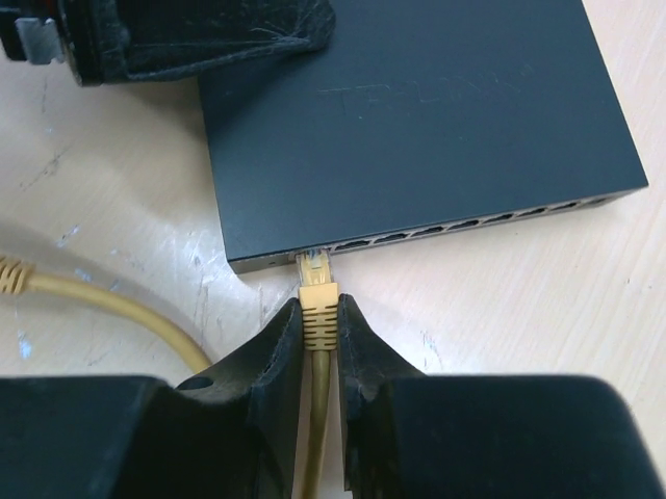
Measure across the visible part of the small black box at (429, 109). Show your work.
True span ≈ 14.5 cm
Edges: (210, 151), (608, 75)
Apparent span = √((608 - 210)² + (151 - 75)²) = 405 px
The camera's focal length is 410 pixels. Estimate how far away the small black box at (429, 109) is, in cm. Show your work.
Distance from the camera = focal length · true span / apparent span = 410 · 14.5 / 405 = 14.7 cm
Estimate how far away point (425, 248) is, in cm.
15.9
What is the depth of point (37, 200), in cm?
14.6
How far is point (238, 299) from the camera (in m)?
0.147
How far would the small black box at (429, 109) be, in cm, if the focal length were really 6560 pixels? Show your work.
Distance from the camera = focal length · true span / apparent span = 6560 · 14.5 / 405 = 234.9 cm
